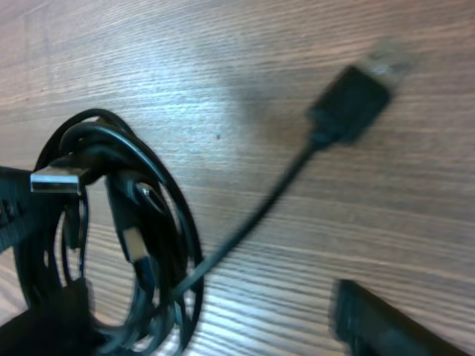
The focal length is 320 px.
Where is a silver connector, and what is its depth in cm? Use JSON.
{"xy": [386, 63], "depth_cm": 18.0}
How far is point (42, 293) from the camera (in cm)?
14.8
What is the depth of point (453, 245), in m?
0.17
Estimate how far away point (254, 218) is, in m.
0.23
